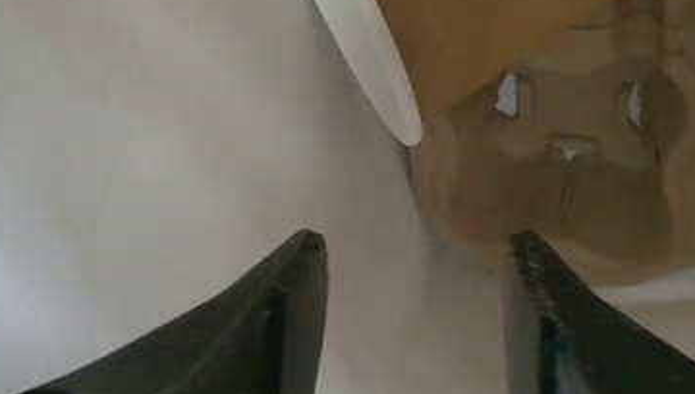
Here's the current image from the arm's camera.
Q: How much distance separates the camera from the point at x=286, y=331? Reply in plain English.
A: The point at x=286, y=331 appears at a camera distance of 4.5in.
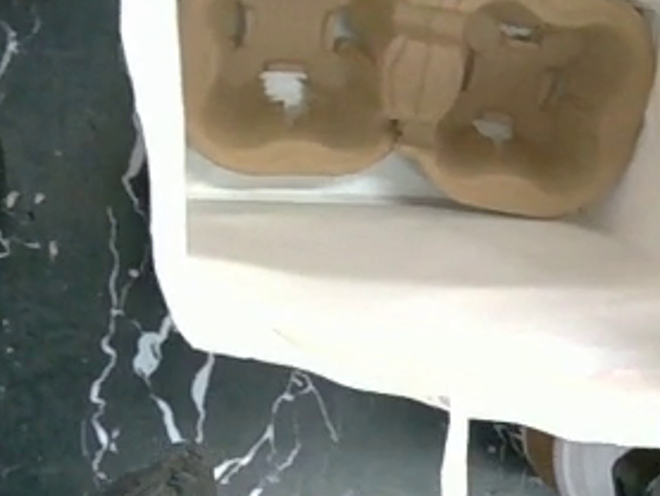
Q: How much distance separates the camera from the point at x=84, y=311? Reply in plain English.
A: The point at x=84, y=311 appears at a camera distance of 19.4in.
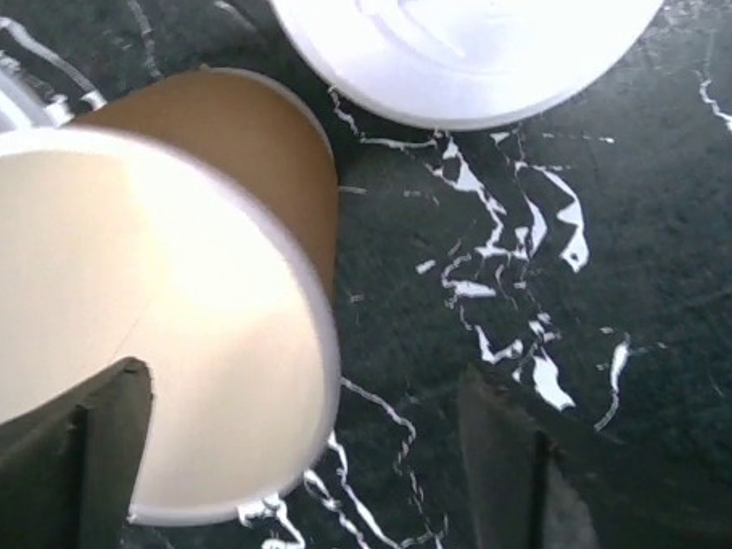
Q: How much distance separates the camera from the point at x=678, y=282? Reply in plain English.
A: The point at x=678, y=282 appears at a camera distance of 8.4in.
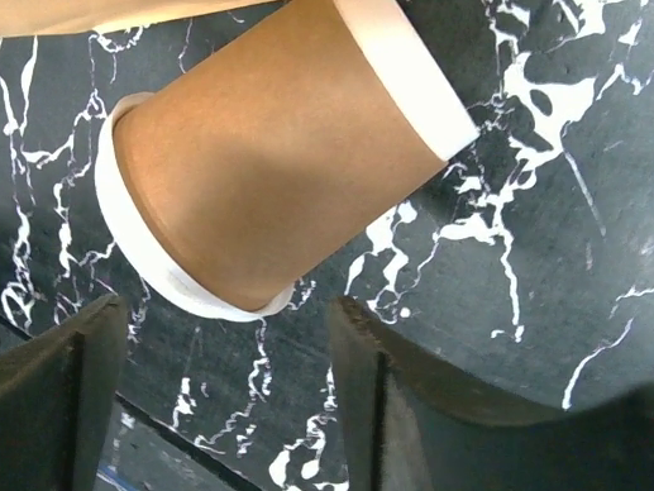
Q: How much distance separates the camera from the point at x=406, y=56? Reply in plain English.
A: The point at x=406, y=56 appears at a camera distance of 5.3in.
